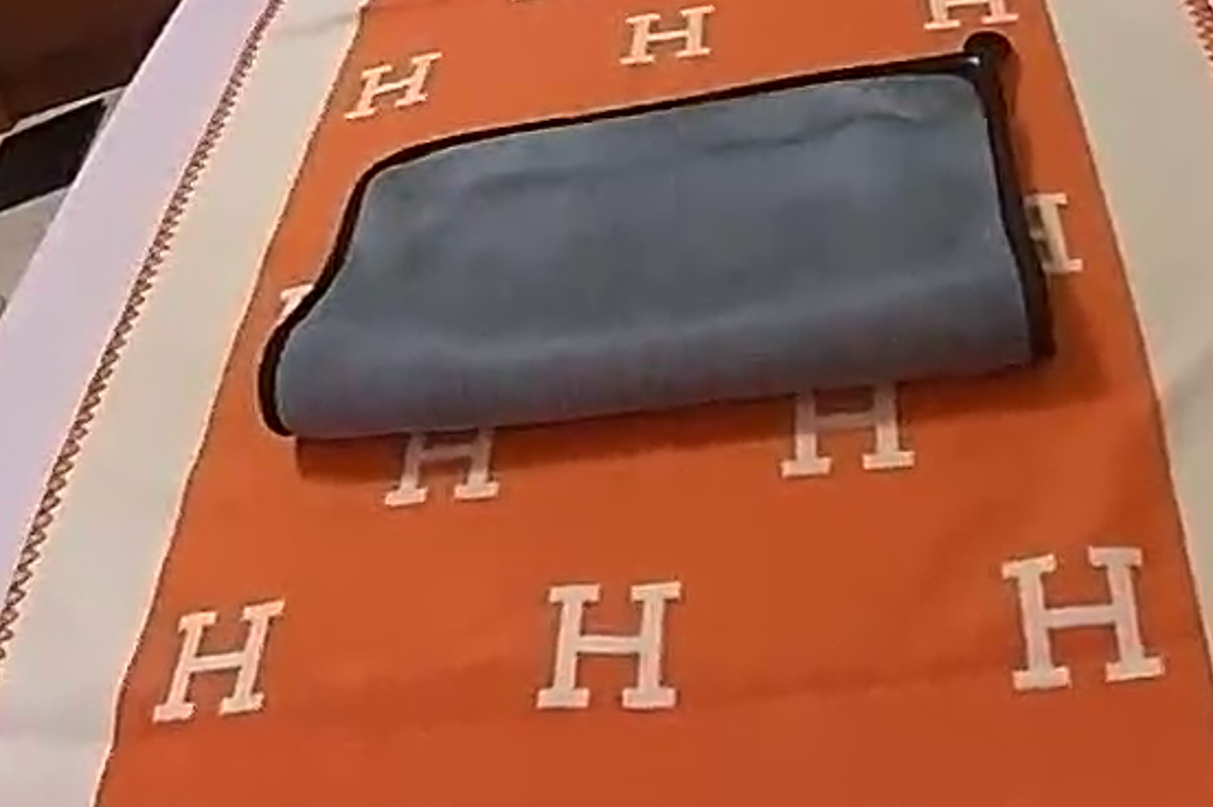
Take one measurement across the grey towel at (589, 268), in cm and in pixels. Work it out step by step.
Real size ≈ 29.4 cm
Edges: (292, 315), (1020, 200)
Size in pixels = √((1020 − 292)² + (315 − 200)²) = 737 px
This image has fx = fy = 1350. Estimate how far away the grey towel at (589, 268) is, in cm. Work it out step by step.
Depth = focal length × real size / size in pixels = 1350 × 29.4 / 737 = 53.9 cm
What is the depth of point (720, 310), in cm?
48.4
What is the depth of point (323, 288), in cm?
54.2
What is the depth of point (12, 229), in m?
2.104
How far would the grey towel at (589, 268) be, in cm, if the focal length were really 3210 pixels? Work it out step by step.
Depth = focal length × real size / size in pixels = 3210 × 29.4 / 737 = 128.1 cm
